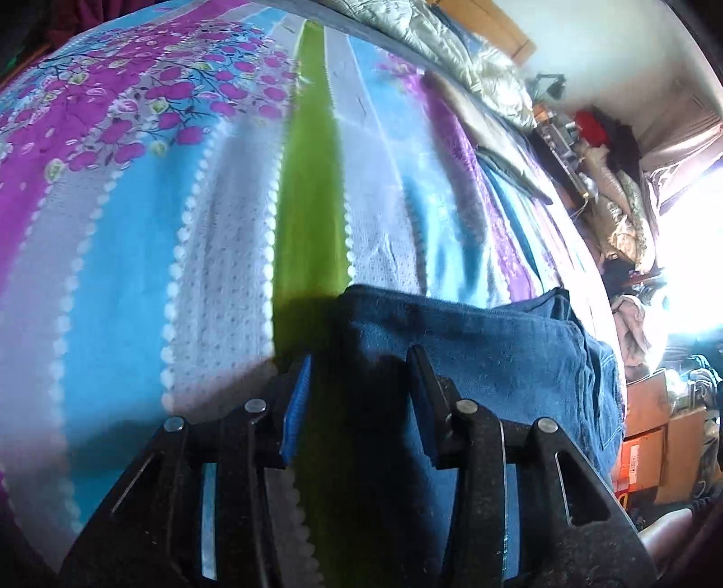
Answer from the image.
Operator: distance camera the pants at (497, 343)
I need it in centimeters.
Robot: 13.0cm
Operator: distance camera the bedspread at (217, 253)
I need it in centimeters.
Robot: 10.2cm
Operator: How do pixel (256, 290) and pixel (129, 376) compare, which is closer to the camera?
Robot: pixel (129, 376)
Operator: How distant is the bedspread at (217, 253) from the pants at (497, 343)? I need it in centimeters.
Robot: 13.9cm
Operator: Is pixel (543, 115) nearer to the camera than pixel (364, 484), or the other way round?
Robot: pixel (364, 484)
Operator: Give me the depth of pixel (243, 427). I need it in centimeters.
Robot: 6.2cm
